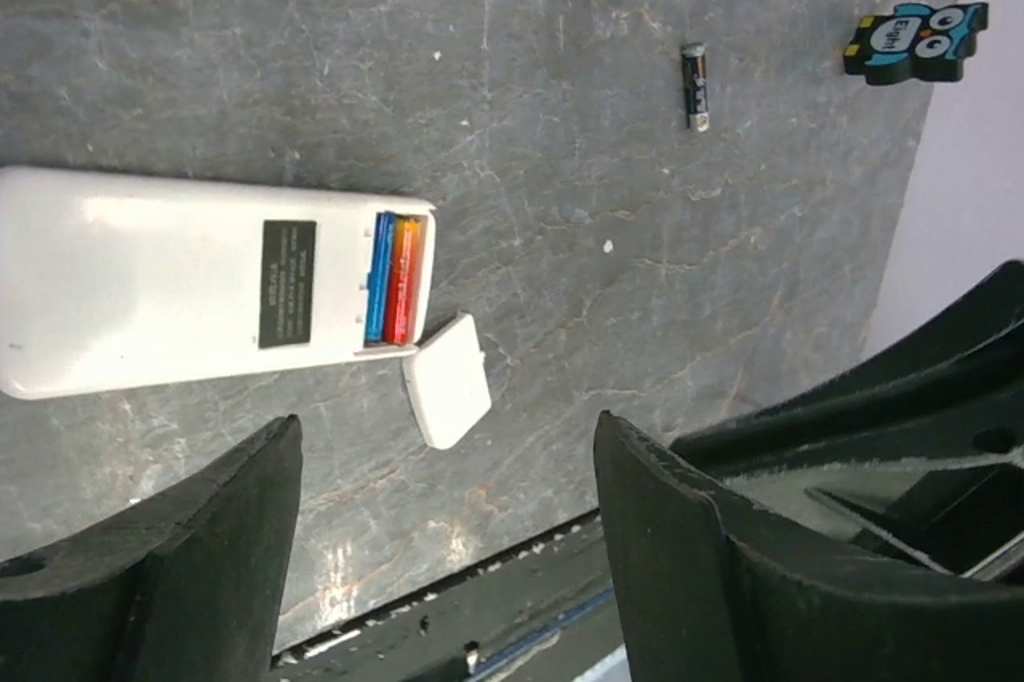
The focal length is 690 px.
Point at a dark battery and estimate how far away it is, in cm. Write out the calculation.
Pixel: (695, 50)
Endpoints: (692, 42), (697, 130)
Size in pixels = √((697 − 692)² + (130 − 42)²) = 88 px
Actual size ≈ 4.2 cm
Depth = focal length × actual size / size in pixels = 690 × 4.2 / 88 = 32.9 cm
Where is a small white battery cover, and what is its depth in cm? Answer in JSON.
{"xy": [445, 367], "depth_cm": 27.4}
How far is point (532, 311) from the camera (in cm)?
30.6
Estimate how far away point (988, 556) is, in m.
0.184
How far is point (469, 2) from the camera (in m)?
0.238
